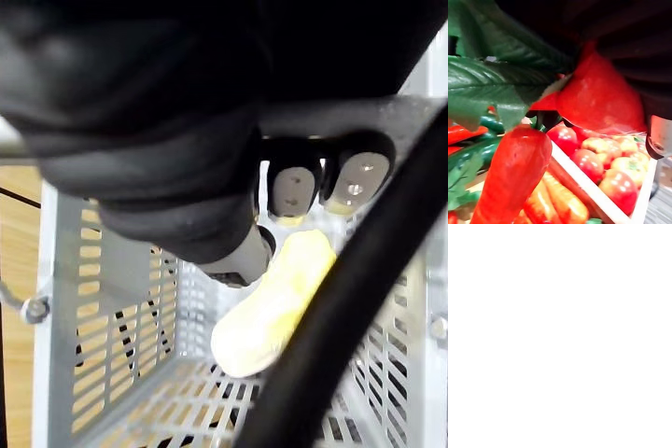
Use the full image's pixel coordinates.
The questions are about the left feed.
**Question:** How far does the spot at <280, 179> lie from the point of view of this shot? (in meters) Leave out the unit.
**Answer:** 0.090

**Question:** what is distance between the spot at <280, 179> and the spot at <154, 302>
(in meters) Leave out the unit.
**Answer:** 0.280

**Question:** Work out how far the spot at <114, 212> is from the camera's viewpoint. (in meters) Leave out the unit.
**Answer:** 0.067

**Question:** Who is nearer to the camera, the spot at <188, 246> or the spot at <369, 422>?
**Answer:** spot at <188, 246>

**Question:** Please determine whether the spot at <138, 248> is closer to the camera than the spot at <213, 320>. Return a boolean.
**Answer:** true

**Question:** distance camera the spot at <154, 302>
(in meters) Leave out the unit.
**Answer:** 0.330

